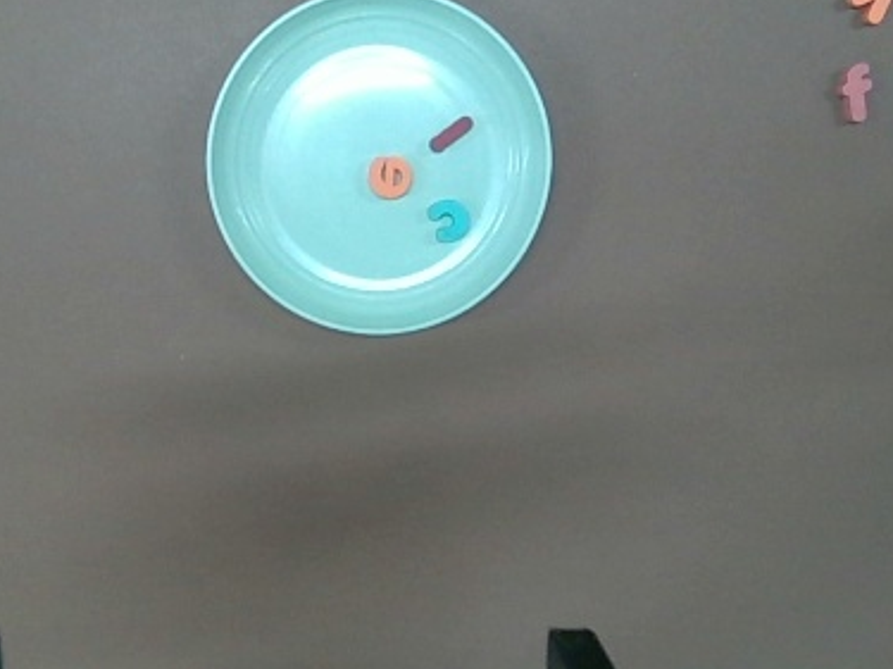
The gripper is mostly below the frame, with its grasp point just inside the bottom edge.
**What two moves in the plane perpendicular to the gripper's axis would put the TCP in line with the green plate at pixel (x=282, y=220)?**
0.9 in left and 3.0 in up

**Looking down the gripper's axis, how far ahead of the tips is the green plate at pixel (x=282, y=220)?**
15.6 in

